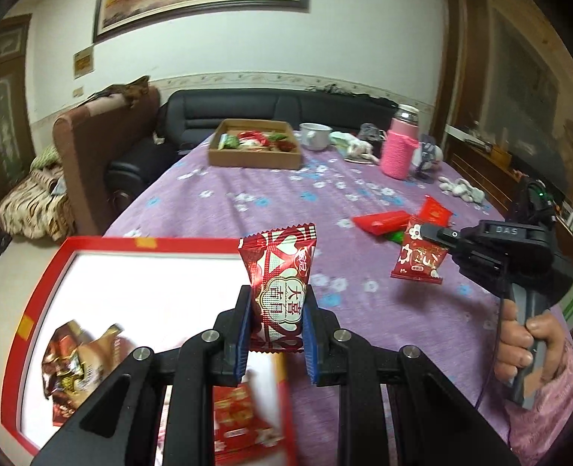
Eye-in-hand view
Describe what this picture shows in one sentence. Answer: A dark gripper holds a shiny red packet near a red-rimmed white bin of packets, while a person's hand operates another gripper holding a red packet over a table with a purple floral cloth.
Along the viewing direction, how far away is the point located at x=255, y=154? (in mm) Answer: Close to 445 mm.
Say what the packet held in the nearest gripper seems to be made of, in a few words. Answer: Shiny foil or plastic film
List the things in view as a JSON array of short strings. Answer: ["red packets", "gold and brown packet", "red-rimmed white bin", "dark grippers", "human hand", "floral tablecloth", "brown tray", "white pot", "pink-sleeved bottle", "black sofa", "brown seat", "picture frame"]
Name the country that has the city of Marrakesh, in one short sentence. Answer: Marrakesh is in Morocco.
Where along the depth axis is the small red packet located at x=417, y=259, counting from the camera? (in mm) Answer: It's about 204 mm away.
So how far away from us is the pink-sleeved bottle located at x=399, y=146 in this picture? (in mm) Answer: Looks like 465 mm.
